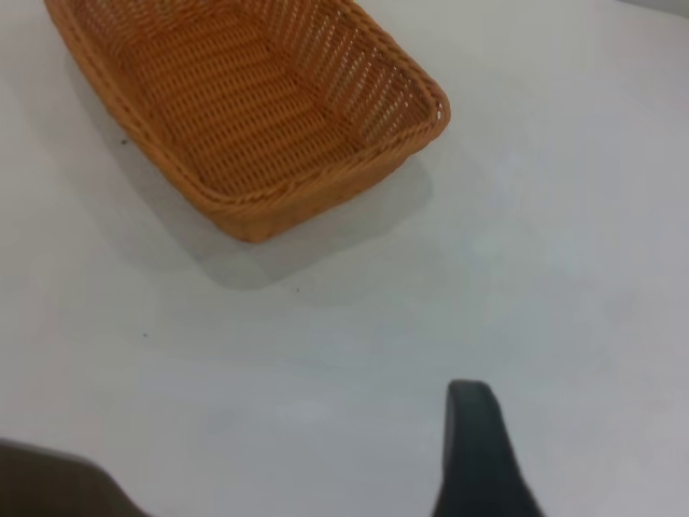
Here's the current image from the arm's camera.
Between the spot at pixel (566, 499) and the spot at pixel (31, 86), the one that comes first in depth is the spot at pixel (566, 499).
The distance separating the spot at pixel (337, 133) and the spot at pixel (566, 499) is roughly 32.6 cm.
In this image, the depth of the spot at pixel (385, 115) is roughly 51.7 cm.
